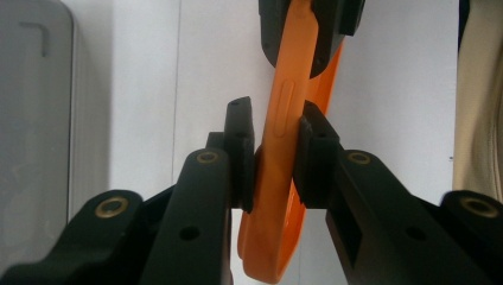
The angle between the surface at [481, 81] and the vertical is 77 deg.
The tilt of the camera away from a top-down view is 2 deg.
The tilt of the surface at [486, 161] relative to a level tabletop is 67 deg.
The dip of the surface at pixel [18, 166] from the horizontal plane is 1 deg.
